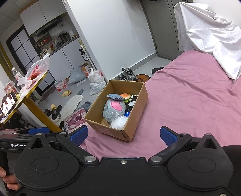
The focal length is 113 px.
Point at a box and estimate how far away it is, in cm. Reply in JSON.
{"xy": [135, 108], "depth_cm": 33.8}
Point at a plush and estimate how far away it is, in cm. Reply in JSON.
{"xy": [113, 110], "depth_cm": 37.1}
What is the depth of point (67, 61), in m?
2.023
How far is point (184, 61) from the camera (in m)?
0.526
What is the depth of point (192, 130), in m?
0.285
